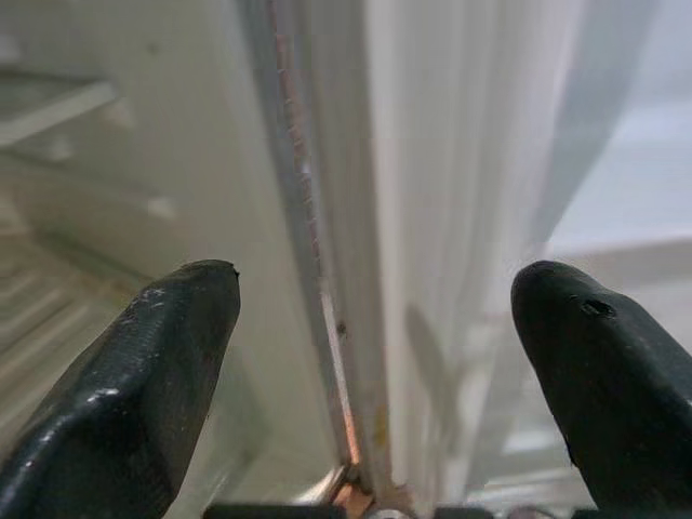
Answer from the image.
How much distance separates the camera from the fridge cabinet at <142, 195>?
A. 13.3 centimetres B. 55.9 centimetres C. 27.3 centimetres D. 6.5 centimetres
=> C.
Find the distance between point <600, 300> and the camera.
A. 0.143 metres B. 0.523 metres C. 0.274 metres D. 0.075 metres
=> D.
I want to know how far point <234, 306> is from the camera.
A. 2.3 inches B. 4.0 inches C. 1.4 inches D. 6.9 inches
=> B.
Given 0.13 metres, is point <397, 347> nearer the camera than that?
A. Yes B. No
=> B.
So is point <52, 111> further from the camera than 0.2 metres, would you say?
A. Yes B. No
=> A.
